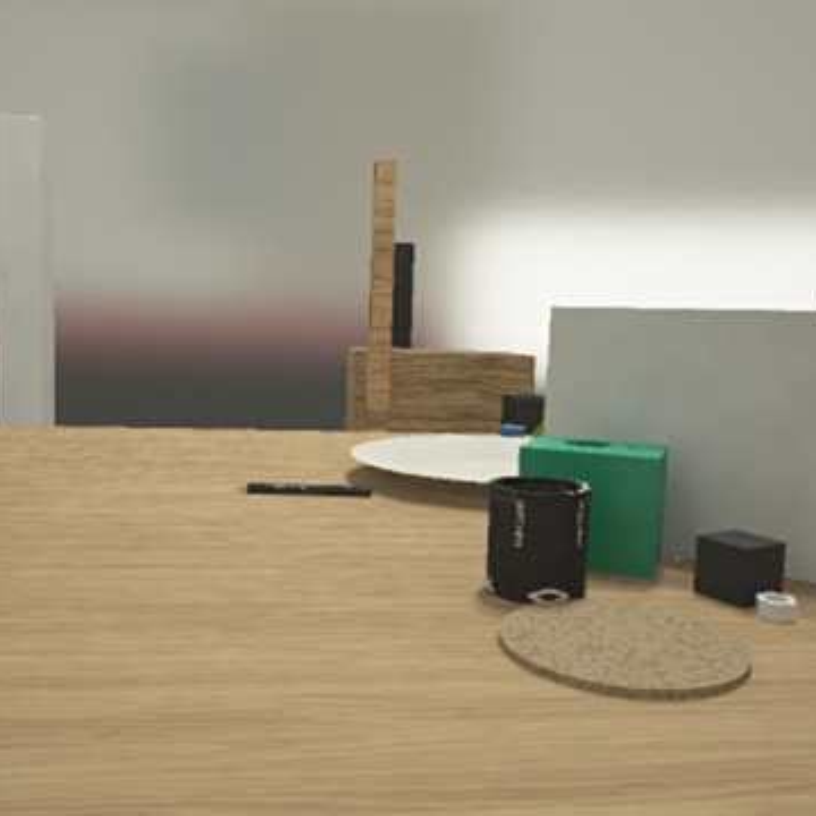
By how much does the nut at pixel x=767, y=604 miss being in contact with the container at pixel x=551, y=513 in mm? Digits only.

79

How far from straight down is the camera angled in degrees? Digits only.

84

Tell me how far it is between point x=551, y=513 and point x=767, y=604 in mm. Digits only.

107

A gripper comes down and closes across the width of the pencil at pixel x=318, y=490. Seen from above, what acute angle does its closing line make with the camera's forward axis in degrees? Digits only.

2

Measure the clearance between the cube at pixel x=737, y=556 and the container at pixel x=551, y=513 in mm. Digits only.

57

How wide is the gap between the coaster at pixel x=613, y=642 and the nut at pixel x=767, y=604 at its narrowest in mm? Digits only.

37

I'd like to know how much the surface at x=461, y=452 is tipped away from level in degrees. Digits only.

14

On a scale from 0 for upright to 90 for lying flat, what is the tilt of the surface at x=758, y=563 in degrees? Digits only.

0

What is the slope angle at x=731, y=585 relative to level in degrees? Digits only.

90

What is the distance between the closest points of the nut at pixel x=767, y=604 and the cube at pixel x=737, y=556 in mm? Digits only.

4

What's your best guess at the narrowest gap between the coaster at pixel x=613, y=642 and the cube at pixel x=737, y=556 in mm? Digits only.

41

